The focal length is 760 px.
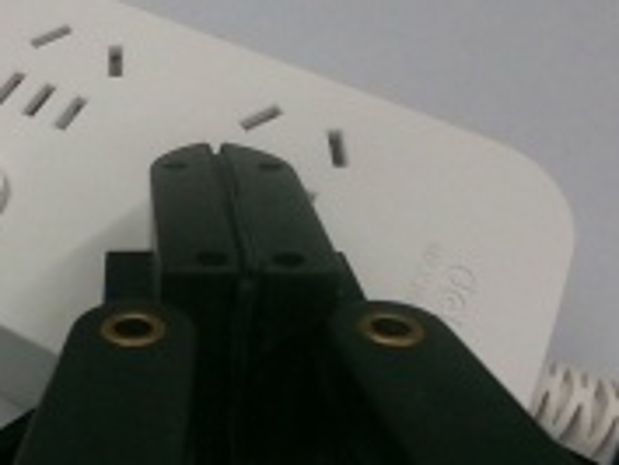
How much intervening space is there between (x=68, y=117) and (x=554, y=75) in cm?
11.9

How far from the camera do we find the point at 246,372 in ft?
0.274

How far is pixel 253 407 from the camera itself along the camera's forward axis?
0.085 meters

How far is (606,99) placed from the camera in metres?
0.190

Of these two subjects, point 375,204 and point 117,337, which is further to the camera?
point 375,204

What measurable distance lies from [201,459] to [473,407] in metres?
0.033

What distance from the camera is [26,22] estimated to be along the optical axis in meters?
0.134

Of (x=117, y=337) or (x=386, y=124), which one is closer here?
(x=117, y=337)

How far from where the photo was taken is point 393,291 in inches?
4.50

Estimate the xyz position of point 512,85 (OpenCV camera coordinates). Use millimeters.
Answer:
(45, -34, 188)

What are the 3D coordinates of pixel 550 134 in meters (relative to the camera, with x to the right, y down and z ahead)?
(0.052, -0.022, 0.181)

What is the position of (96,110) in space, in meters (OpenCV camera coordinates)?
(-0.036, -0.021, 0.125)

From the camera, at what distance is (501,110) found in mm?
184

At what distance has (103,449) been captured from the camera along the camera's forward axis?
0.058m

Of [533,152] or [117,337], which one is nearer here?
[117,337]

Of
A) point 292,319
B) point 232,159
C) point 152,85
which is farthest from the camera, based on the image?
point 152,85

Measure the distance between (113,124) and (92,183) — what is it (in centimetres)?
1.3

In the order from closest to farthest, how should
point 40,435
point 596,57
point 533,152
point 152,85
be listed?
1. point 40,435
2. point 152,85
3. point 533,152
4. point 596,57

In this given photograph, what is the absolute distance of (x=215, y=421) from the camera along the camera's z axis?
85 millimetres

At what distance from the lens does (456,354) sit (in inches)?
3.01

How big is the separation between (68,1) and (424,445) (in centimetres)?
11.1

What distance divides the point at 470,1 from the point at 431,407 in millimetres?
157

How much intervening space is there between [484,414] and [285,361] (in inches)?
0.92
